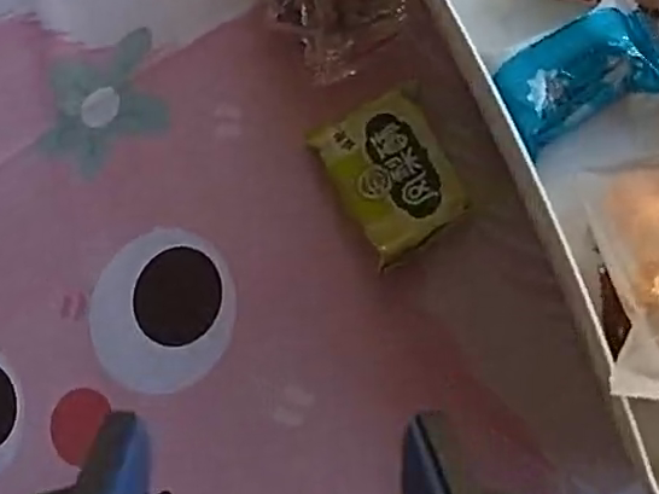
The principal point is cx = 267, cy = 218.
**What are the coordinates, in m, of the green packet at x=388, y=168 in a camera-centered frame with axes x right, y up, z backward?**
(0.042, 0.026, -0.270)

